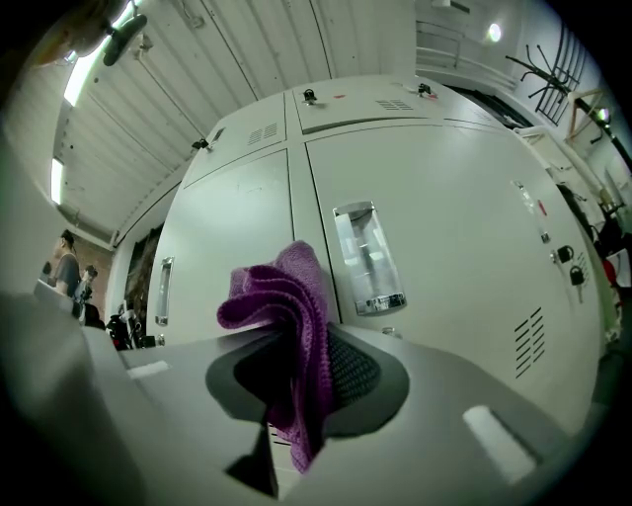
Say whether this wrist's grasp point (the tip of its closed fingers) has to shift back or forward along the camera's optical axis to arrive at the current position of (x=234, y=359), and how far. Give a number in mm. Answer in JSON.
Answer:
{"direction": "back", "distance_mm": 51}

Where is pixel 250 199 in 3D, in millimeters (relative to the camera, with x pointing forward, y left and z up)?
(192, 87, 71)

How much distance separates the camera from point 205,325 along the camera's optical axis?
0.141 meters

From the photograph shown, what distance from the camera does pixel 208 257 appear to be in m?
0.173

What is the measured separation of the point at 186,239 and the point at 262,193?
15.1 centimetres

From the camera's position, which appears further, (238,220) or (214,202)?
(214,202)

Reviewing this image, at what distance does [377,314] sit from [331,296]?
0.042 meters

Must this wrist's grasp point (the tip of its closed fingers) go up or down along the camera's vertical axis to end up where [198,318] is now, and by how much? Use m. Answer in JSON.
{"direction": "down", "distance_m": 0.031}

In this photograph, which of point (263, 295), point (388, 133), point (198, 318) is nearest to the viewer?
point (263, 295)

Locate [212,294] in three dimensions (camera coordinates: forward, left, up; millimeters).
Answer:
(153, 119, -52)

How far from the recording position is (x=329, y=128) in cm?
21.8

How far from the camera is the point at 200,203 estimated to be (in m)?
0.225

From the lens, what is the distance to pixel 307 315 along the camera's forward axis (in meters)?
0.095

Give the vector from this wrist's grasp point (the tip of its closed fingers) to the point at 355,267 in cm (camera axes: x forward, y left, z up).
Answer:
(2.4, -4.5, 3.7)

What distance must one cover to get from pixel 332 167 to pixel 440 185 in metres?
0.139

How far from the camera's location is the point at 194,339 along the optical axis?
0.451ft

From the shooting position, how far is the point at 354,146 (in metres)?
0.188

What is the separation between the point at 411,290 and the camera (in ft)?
0.370

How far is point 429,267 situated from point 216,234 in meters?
0.251

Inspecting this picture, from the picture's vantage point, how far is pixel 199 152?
0.339m

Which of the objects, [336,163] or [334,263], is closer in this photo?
[334,263]

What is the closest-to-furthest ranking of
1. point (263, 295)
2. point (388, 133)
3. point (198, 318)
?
point (263, 295) → point (198, 318) → point (388, 133)

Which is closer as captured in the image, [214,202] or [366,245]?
[366,245]

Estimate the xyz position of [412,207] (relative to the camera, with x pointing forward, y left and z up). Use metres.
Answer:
(0.138, -0.105, 0.046)

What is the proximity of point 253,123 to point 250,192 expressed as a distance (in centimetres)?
29.0

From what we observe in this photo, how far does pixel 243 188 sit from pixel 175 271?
0.170m

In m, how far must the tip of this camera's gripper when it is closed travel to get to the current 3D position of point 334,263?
0.057
